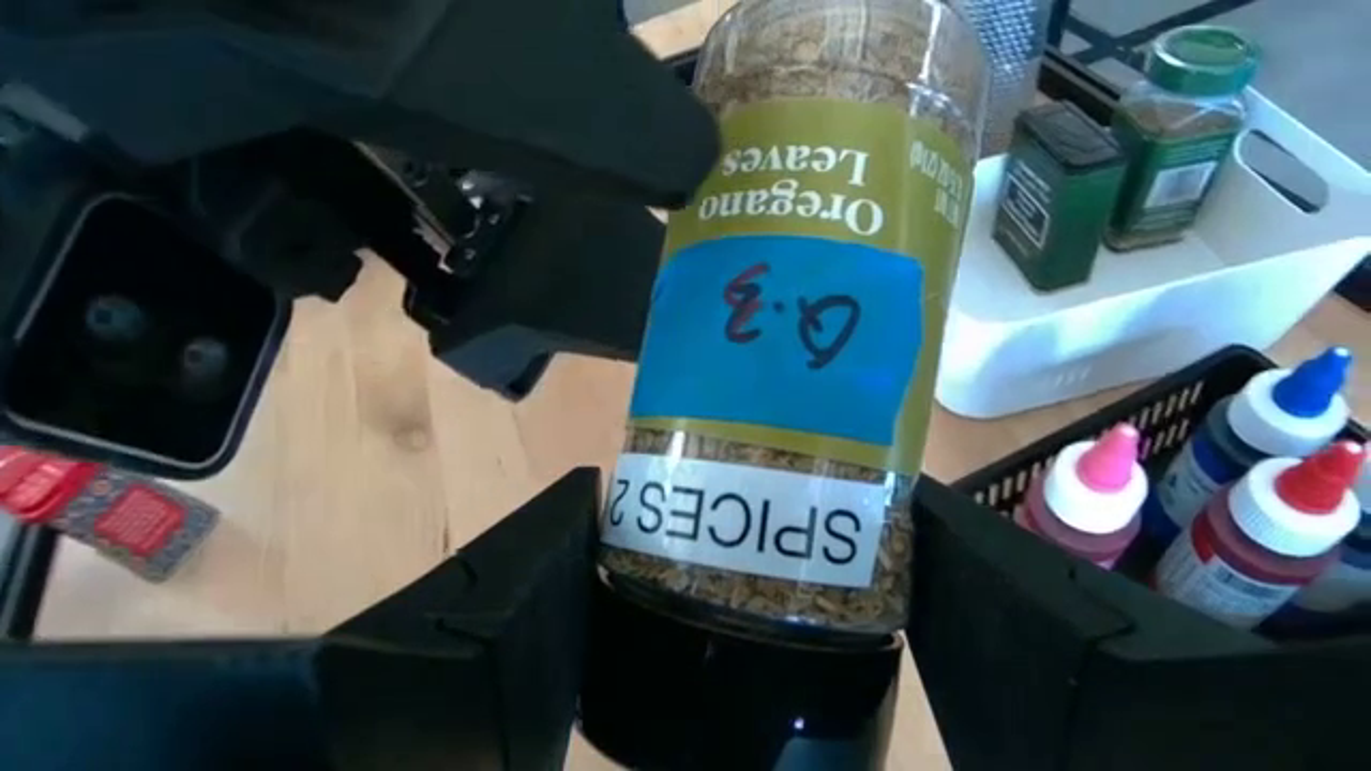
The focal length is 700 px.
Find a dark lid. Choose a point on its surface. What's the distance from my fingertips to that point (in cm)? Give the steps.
Where the fingertips would meet: pixel (749, 499), depth ≈ 10.9 cm
Dark lid: pixel (701, 699), depth ≈ 7.7 cm
Ahead = object depth − fingertip depth = 7.7 − 10.9 = -3.2 cm
Right of the fingertips ≈ -0.8 cm
Down from the fingertips ≈ 1.7 cm
Straight-line distance = √(ahead² + right² + down²) = √((-3.2)² + (-0.8)² + 1.7²) = 3.7 cm
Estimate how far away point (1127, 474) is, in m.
0.215
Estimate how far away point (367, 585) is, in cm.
35.7
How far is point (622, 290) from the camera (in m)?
0.145
